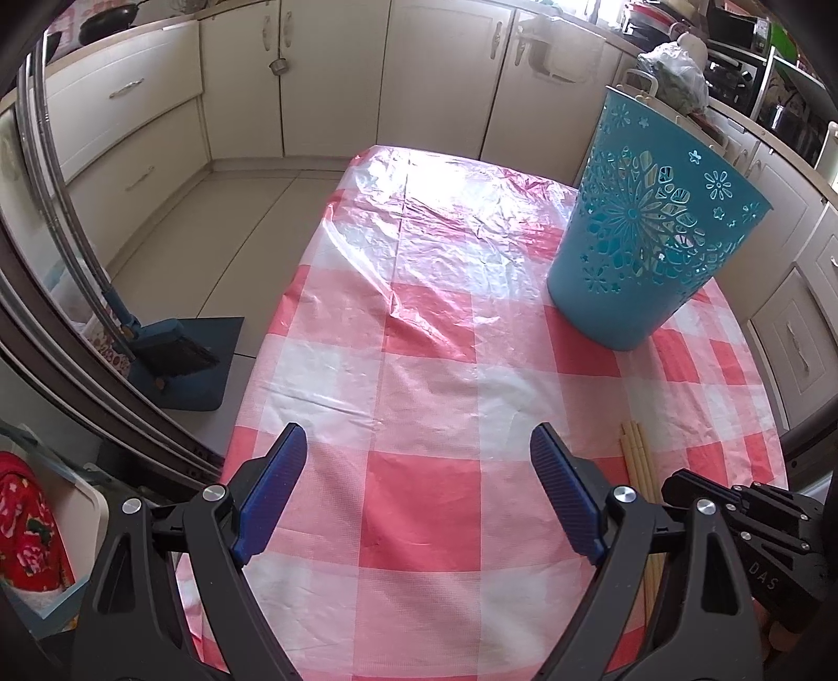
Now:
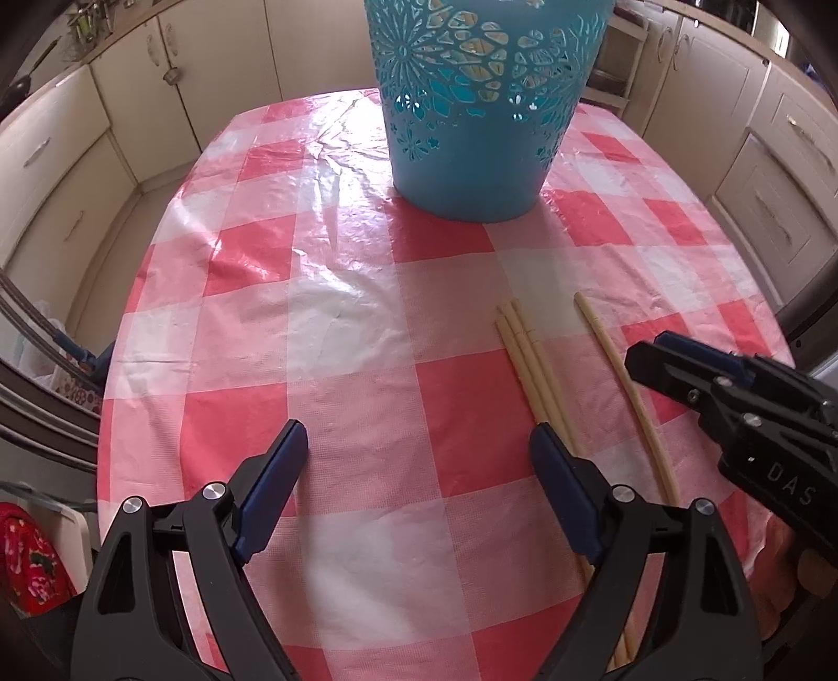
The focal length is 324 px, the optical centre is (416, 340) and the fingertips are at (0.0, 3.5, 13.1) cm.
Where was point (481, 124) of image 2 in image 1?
[654, 289]
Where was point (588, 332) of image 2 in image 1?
[668, 450]
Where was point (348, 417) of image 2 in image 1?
[527, 495]
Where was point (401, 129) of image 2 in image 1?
[593, 264]
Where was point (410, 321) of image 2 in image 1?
[570, 426]
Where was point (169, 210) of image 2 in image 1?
[322, 231]
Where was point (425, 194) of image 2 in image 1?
[583, 315]
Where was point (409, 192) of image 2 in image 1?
[568, 308]
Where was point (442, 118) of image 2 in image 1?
[633, 275]
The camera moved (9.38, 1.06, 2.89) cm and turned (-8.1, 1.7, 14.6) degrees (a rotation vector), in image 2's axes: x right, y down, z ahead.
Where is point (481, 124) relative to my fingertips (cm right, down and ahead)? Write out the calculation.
Same point in image 1: (654, 289)
Lens distortion: too large to triangulate
Depth by eye ≈ 11.9 cm
Right of the camera ≈ 2.9 cm
Down from the camera ≈ -9.6 cm
From the fingertips = (right, down, depth) − fingertips = (2.9, -9.6, 11.9) − (0.0, 3.5, 13.1) = (2.9, -13.1, -1.2) cm
Between the fingers? no
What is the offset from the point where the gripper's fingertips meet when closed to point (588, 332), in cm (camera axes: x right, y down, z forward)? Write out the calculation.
Same point in image 1: (668, 450)
Lens distortion: too large to triangulate
Depth by eye ≈ 14.5 cm
Right of the camera ≈ 8.6 cm
Down from the camera ≈ -0.4 cm
From the fingertips = (right, down, depth) − fingertips = (8.6, -0.4, 14.5) − (0.0, 3.5, 13.1) = (8.6, -3.9, 1.4) cm
Between the fingers? no
